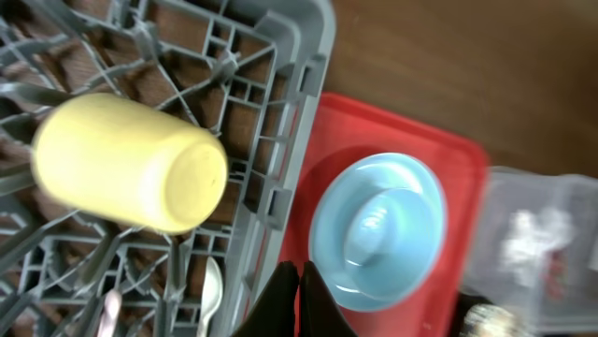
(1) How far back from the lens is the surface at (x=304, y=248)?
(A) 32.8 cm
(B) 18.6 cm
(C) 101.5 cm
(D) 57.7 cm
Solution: A
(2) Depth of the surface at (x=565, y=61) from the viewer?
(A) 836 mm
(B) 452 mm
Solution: B
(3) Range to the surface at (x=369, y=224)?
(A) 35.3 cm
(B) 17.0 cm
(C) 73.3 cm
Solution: A
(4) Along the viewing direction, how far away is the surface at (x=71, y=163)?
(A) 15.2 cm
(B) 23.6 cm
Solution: A
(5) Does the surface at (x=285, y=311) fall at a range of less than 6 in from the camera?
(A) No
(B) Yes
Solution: B
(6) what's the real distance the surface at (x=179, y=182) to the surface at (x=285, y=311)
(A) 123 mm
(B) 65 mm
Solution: A
